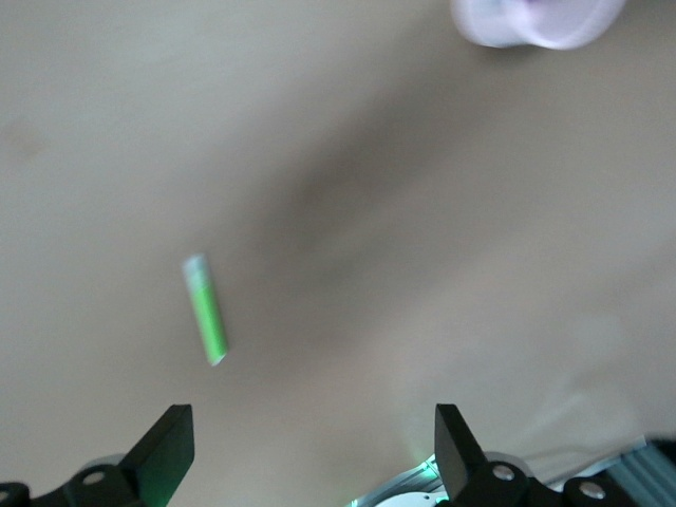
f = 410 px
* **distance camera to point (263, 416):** 53.3cm
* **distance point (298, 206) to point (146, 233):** 15.6cm
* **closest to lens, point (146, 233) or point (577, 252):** point (146, 233)
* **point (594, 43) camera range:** 41.5cm
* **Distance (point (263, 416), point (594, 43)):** 57.1cm
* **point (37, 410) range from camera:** 46.9cm
